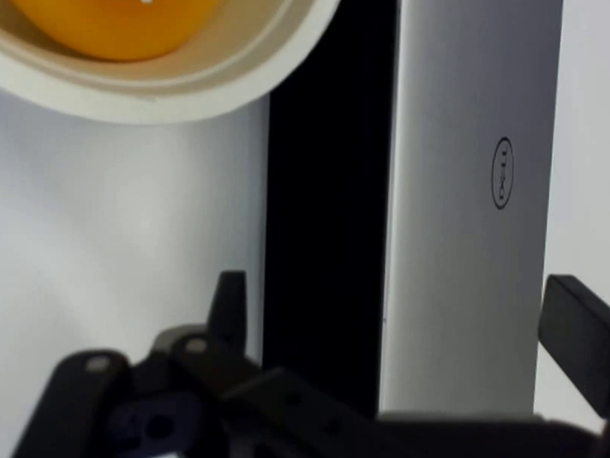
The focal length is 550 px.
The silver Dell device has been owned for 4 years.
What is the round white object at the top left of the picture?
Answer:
It is a white bowl with something orange inside it.
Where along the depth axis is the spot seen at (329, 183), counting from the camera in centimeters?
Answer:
20.8
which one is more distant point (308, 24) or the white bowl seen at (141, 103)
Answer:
point (308, 24)
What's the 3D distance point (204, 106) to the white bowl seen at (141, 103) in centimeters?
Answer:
1.9
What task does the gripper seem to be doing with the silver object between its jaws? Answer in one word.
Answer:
Grasping
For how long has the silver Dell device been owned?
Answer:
4 years
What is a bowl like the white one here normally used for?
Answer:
It is normally used for holding food or other small items.
